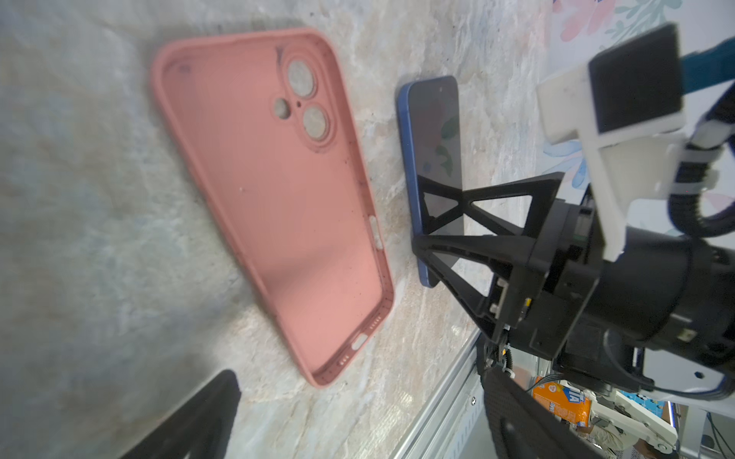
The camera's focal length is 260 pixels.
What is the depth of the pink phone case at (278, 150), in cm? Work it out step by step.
Actual size: about 15.5 cm
Opposite edges: (227, 36), (364, 340)
Size in pixels = sqrt((364 - 227)^2 + (340 - 36)^2) = 333 px
Depth = focal length * actual size / size in pixels = 260 * 15.5 / 333 = 12.1 cm
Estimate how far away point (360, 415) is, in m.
0.175
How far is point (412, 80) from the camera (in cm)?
17.8
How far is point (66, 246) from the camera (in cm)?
7.1
